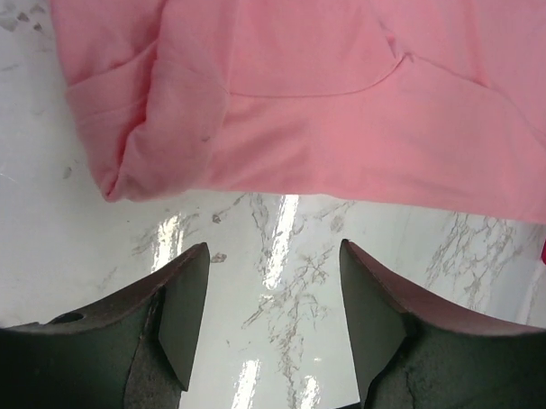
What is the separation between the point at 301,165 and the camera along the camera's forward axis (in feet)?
0.753

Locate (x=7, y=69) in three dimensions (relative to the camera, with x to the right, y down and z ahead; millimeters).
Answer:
(-108, -55, 144)

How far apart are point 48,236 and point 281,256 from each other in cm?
13.5

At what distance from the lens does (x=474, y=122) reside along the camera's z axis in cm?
31.5

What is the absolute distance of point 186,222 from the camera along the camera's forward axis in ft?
0.654

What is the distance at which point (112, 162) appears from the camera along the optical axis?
16.3 cm

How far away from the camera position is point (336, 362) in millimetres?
297

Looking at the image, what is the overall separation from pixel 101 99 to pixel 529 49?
1.249 feet

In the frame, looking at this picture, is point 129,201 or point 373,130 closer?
point 129,201

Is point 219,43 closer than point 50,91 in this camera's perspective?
No

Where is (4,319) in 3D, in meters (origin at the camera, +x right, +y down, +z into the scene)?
(-0.126, 0.054, 0.164)

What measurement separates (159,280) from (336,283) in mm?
195

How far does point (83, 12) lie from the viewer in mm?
152

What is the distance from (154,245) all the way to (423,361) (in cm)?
15.8

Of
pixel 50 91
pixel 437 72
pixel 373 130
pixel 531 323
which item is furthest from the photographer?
pixel 531 323

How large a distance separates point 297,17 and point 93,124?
5.03 inches

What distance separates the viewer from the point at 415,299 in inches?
3.37

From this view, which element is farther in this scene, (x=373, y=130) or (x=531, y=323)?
(x=531, y=323)

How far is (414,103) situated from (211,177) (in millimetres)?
172

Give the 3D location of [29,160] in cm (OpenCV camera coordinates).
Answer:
(-10.7, -1.9, 15.5)

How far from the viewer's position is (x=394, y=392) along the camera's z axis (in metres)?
0.080

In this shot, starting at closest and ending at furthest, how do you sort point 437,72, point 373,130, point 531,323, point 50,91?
point 50,91 < point 373,130 < point 437,72 < point 531,323

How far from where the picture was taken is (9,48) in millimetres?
143
